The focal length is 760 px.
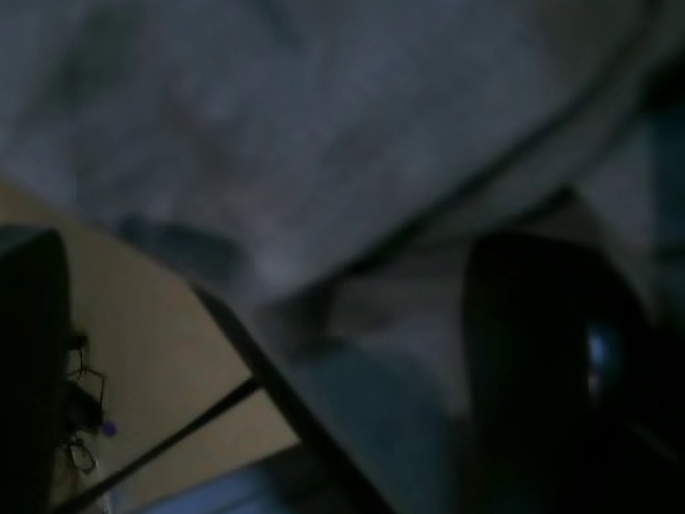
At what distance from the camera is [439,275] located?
121 mm

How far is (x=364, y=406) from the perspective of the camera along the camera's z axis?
14.1 centimetres

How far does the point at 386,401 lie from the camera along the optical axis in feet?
0.450

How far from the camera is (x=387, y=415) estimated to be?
0.452 ft

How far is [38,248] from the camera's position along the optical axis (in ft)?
0.280

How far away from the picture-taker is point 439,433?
130 mm
